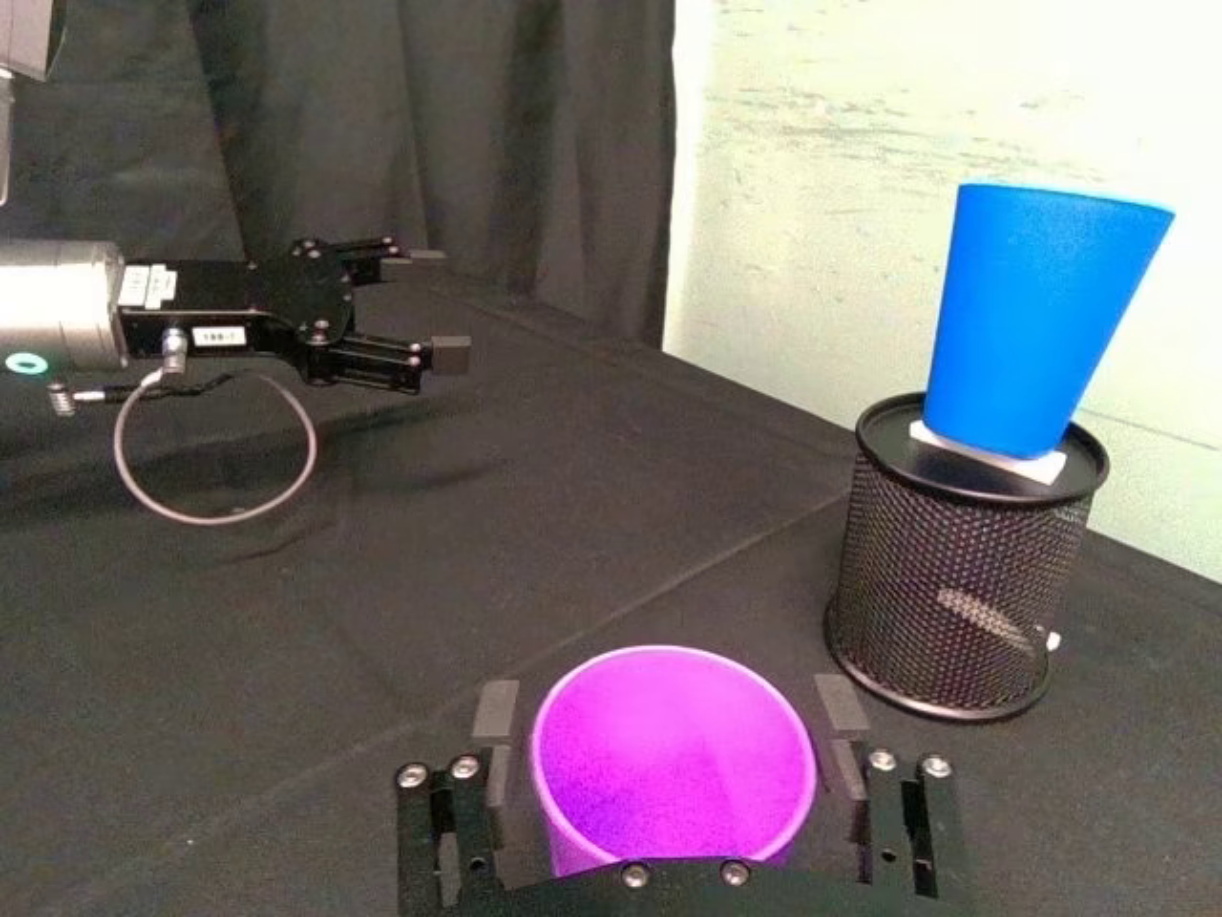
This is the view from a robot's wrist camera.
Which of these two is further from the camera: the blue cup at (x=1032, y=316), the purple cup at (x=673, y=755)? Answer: The blue cup.
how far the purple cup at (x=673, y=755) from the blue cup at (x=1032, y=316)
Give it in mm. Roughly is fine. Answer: Approx. 170 mm.
